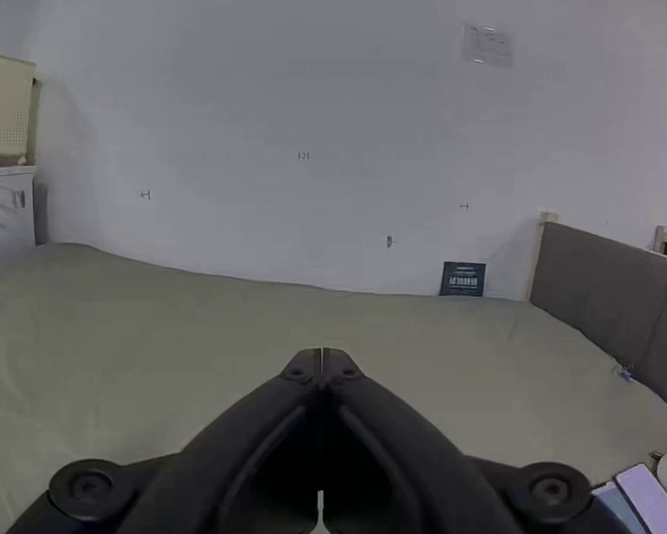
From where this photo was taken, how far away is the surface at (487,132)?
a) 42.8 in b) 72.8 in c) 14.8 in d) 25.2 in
a) 42.8 in
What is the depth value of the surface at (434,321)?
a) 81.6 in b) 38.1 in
b) 38.1 in
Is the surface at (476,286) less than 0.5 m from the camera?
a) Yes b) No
b) No
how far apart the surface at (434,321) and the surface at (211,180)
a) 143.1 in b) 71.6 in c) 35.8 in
c) 35.8 in
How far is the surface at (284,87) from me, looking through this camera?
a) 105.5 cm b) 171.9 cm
a) 105.5 cm
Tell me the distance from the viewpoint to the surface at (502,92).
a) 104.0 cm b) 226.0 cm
a) 104.0 cm
